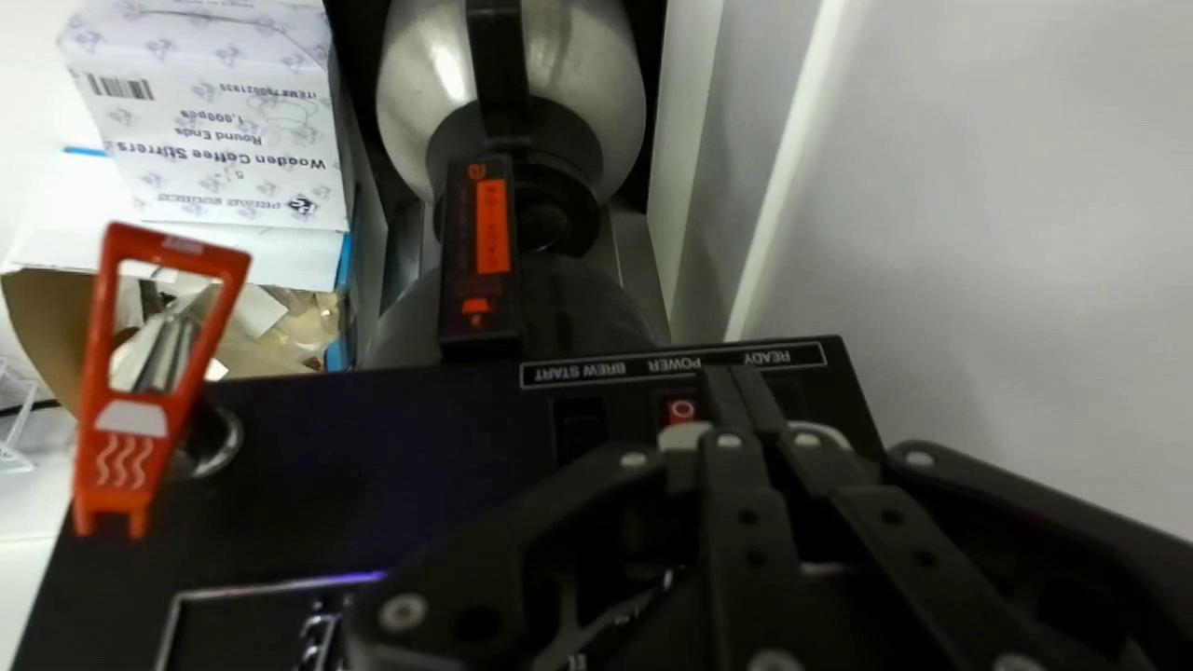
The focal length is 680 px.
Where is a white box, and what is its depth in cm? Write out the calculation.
Position in the image: (200, 73)
Opposite edges: (92, 115), (334, 115)
Apparent span = 334 − 92 = 242 px
Real span ≈ 14.4 cm
Depth = focal length × real span ÷ apparent span = 680 × 14.4 ÷ 242 = 40.5 cm
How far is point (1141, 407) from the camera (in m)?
0.19
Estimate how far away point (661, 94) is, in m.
0.54
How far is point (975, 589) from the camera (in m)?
0.08
